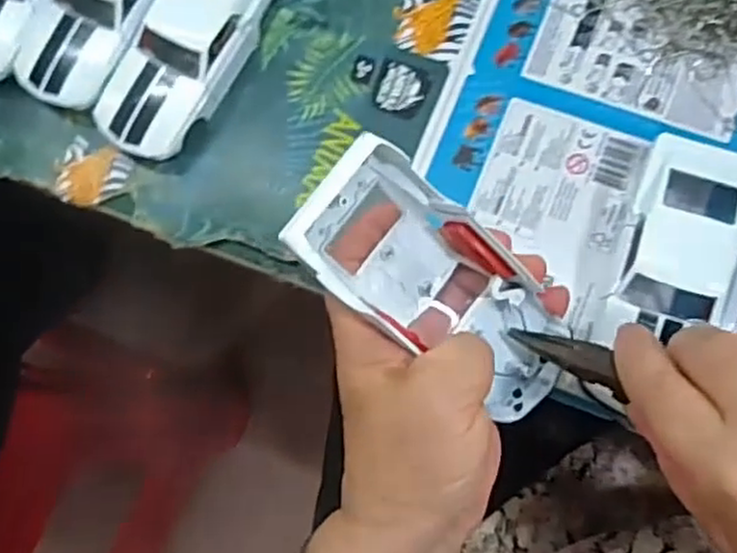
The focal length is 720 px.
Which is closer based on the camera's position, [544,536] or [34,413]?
[544,536]

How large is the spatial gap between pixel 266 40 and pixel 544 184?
17.0 cm

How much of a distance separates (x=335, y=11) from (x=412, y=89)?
0.06m

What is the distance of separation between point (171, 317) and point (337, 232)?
91.8 cm

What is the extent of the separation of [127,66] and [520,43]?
208 millimetres

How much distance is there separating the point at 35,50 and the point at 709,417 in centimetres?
36.7

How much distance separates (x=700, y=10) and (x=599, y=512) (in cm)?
32.4

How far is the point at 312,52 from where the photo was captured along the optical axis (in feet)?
1.28

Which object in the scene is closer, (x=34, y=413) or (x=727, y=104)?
(x=727, y=104)

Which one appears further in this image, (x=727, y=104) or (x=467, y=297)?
(x=727, y=104)

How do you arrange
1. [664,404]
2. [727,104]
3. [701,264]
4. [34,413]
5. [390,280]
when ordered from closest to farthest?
[664,404]
[390,280]
[701,264]
[727,104]
[34,413]

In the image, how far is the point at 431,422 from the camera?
25.2 centimetres

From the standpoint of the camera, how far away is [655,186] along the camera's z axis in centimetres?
33.2

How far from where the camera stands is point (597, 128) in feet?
1.19

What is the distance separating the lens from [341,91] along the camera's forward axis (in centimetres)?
38.4

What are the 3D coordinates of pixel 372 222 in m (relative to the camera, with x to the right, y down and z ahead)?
(0.002, -0.022, 0.284)

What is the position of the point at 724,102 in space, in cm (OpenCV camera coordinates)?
(18.0, -8.8, 36.1)

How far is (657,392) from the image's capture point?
244 mm

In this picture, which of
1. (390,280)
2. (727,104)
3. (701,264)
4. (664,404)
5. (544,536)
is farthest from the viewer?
(544,536)

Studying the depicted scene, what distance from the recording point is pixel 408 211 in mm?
285

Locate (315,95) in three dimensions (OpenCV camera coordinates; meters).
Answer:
(-0.028, -0.097, 0.385)

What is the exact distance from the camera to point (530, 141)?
36.9 centimetres

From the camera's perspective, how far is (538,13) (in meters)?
0.38
